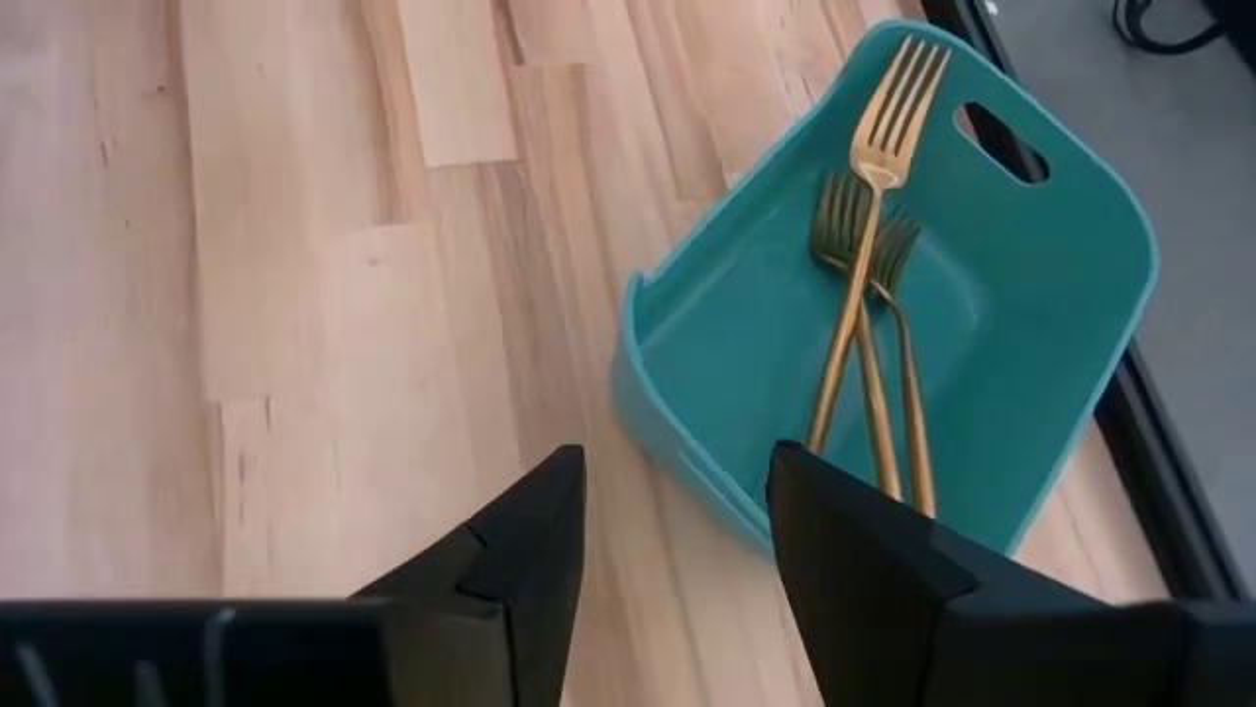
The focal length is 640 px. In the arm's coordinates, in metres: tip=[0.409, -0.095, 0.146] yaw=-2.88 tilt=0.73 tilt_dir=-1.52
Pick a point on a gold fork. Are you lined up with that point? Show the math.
Gold fork: at (888, 130)
Spot straight below the gripper: (580, 534)
Gap right in the image ~ 0.120 m
Gap up in the image ~ 0.161 m
Image right, in the arm's axes = (cos(yaw), sin(yaw)) = (cos(-2.88), sin(-2.88)) = (-0.966, -0.259)
Image up, in the arm's axes = (-sin(yaw), cos(yaw)) = (0.259, -0.966)
Move = gap right * image right + gap up * image up = 0.120 * (-0.966, -0.259) + 0.161 * (0.259, -0.966) = (-0.074, -0.187) m
Goal = tip + move = (0.409, -0.095) + (-0.074, -0.187) = (0.335, -0.282) m
Distance to move = sqrt((-0.074)**2 + (-0.187)**2) = 0.201 m
Lined up (within 0.02 m)? 0.201 >= 0.02, so no
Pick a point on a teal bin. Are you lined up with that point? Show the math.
Teal bin: at (1031, 268)
Spot straight below the gripper: (580, 534)
Gap right in the image ~ 0.195 m
Gap up in the image ~ 0.113 m
Image right, in the arm's axes = (cos(yaw), sin(yaw)) = (cos(-2.88), sin(-2.88)) = (-0.966, -0.259)
Image up, in the arm's axes = (-sin(yaw), cos(yaw)) = (0.259, -0.966)
Move = gap right * image right + gap up * image up = 0.195 * (-0.966, -0.259) + 0.113 * (0.259, -0.966) = (-0.159, -0.160) m
Goal = tip + move = (0.409, -0.095) + (-0.159, -0.160) = (0.250, -0.255) m
Distance to move = sqrt((-0.159)**2 + (-0.160)**2) = 0.226 m
Lined up (within 0.02 m)? 0.226 >= 0.02, so no
